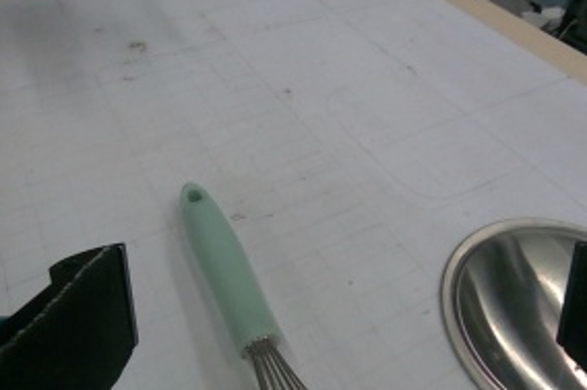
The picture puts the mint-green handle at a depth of 0.238 m.
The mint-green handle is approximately 0.023 m in width.
